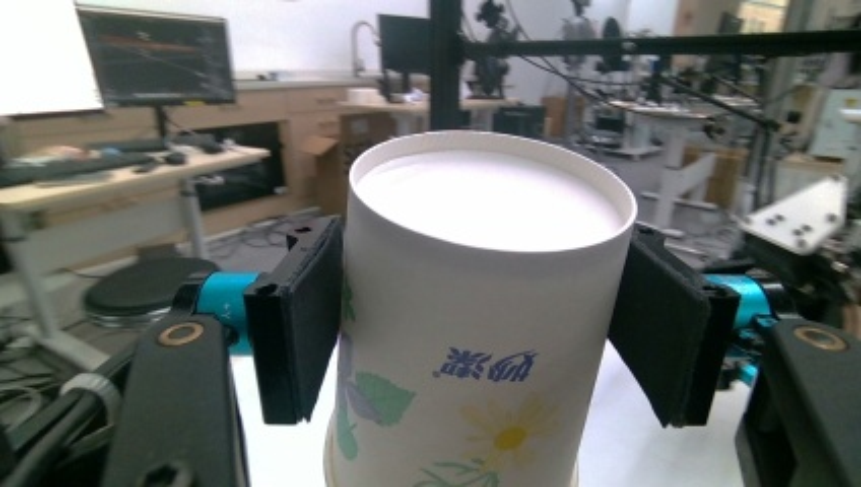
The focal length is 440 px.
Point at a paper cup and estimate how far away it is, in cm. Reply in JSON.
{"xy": [492, 218], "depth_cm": 8.0}
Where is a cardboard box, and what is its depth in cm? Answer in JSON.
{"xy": [366, 126], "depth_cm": 254.3}
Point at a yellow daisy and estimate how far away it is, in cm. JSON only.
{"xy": [510, 431], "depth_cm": 8.2}
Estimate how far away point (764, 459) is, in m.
0.067
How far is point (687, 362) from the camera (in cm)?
7.4
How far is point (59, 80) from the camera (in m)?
1.320
